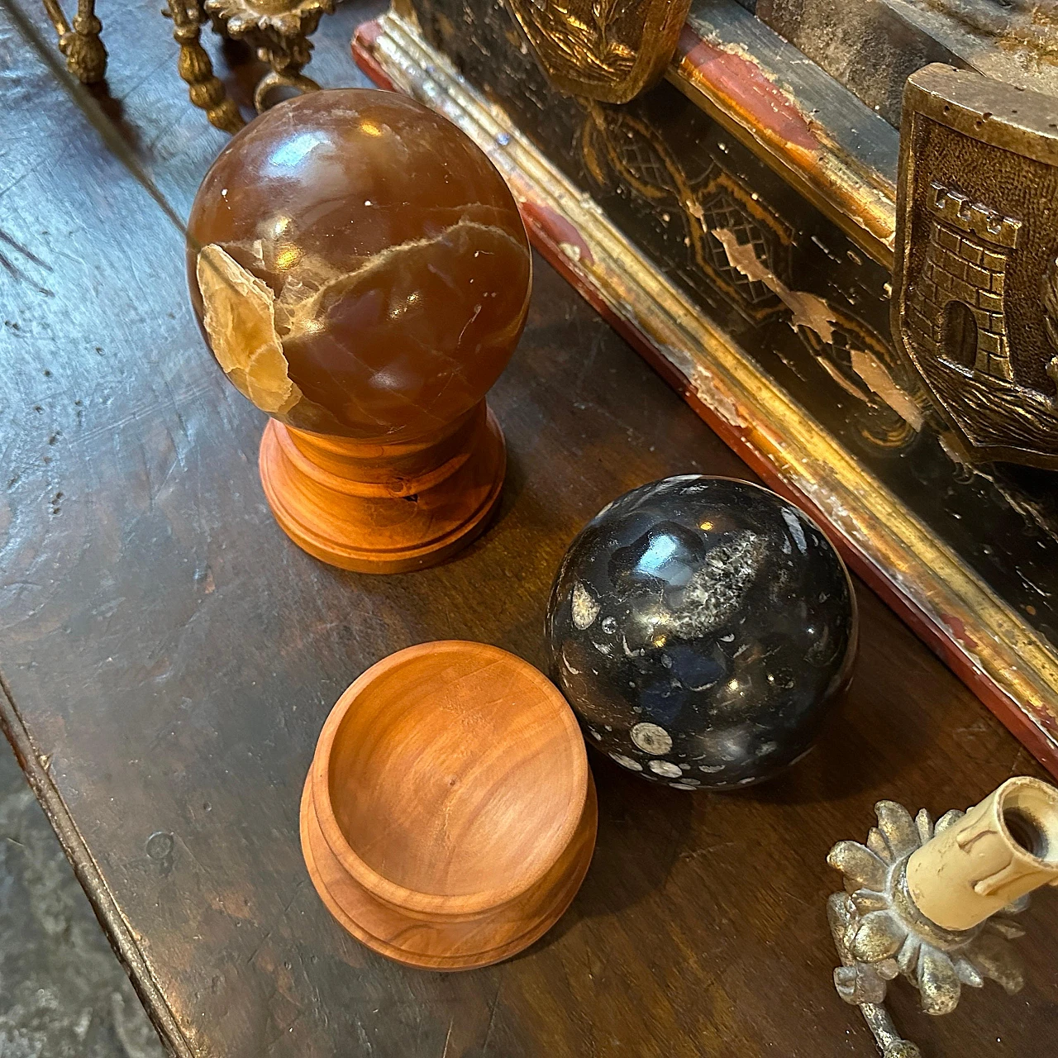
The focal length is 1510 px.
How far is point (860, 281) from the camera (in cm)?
51.3
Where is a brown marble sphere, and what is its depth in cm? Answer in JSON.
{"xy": [357, 267], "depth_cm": 45.1}
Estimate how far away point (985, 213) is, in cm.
43.3
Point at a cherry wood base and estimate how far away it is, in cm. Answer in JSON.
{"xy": [446, 933], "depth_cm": 47.6}
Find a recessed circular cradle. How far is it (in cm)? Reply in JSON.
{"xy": [450, 807], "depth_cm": 49.6}
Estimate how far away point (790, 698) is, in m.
0.450
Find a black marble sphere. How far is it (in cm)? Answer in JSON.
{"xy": [702, 631], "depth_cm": 44.4}
